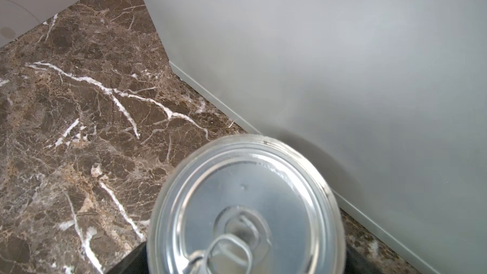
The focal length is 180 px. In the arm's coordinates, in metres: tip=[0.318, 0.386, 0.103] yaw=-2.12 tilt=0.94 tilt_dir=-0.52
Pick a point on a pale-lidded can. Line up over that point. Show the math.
Pale-lidded can: at (246, 244)
Spot straight below the gripper: (241, 248)
Error right in the picture ≈ 0.003 m
Error up in the picture ≈ 0.002 m
Picture right, in the arm's axes = (cos(yaw), sin(yaw)) = (cos(-2.12), sin(-2.12)) = (-0.522, -0.853)
Picture up, in the arm's axes = (-sin(yaw), cos(yaw)) = (0.853, -0.522)
Move = error right × picture right + error up × picture up = 0.003 × (-0.522, -0.853) + 0.002 × (0.853, -0.522) = (0.000, -0.004) m
Target = tip + move = (0.318, 0.386) + (0.000, -0.004) = (0.318, 0.382) m
Length of the move = √(0.000² + (-0.004)²) = 0.004 m
Lined up before moving (within 0.02 m)? 0.004 < 0.02, so yes
